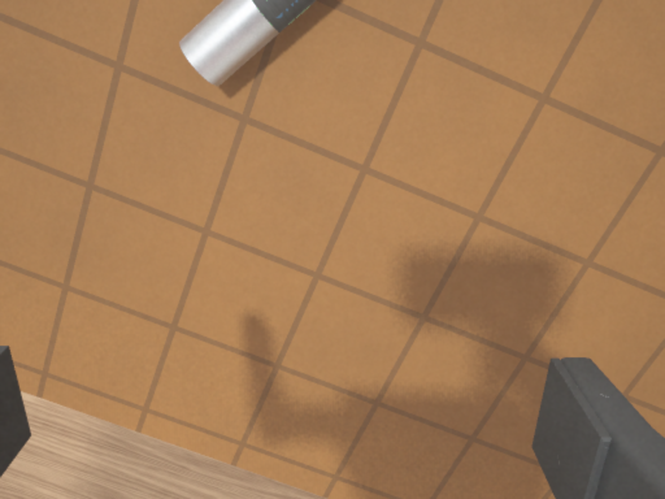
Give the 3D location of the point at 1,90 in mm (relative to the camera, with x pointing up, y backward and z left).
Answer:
(66, -223, 138)

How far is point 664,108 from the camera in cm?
21.3

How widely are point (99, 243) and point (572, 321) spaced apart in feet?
0.729

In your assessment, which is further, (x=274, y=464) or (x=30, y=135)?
(x=274, y=464)

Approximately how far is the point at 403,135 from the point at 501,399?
14.2 cm

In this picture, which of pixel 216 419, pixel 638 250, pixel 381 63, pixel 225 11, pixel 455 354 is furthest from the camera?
pixel 216 419

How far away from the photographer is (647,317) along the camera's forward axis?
9.73 inches

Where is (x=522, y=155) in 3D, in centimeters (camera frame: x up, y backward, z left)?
(3.9, -22.2, -7.9)

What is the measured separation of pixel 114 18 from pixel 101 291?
12.2 cm

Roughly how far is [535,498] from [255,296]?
189mm

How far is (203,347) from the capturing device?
265 mm

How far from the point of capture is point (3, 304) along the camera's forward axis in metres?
0.262

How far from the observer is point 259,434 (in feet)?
0.932

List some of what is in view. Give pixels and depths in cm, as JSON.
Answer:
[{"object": "battery", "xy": [237, 34], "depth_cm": 19.1}]

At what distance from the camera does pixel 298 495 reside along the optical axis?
129.4 cm

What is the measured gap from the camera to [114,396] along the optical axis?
0.917 ft

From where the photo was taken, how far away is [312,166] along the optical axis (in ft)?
0.750
